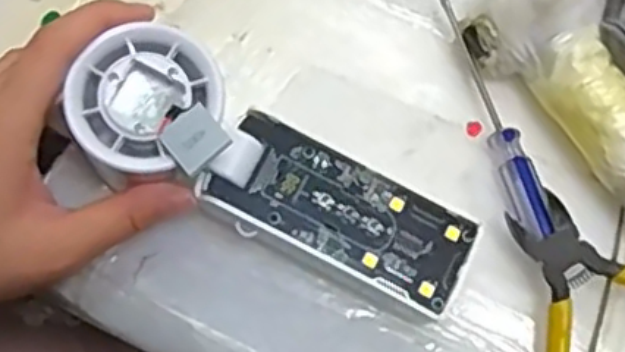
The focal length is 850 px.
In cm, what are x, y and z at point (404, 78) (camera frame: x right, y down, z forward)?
(4.1, -4.3, 38.0)

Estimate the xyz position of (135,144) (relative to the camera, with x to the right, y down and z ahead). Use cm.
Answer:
(-6.5, -1.2, 31.4)

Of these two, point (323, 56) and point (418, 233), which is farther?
point (323, 56)

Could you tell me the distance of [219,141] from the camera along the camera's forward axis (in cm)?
30.4

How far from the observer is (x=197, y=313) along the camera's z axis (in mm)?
345

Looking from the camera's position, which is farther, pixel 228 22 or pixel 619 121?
pixel 228 22

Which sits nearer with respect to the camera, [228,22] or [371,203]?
[371,203]

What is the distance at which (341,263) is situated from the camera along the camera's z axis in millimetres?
327

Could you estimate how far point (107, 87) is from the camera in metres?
0.315

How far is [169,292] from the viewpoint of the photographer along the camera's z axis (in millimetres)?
346

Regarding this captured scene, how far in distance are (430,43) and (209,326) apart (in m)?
0.159

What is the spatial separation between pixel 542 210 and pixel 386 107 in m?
0.080

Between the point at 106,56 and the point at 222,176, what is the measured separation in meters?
0.063

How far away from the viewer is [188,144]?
0.303 meters

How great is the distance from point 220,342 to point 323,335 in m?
0.041

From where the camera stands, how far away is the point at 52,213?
12.52 inches

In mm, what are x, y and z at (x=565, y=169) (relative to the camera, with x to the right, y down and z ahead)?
(108, -3, 369)

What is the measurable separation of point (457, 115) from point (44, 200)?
0.177 m

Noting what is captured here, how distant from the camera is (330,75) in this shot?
0.381m

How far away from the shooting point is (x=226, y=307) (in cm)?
34.6

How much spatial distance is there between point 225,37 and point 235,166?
7.8 cm
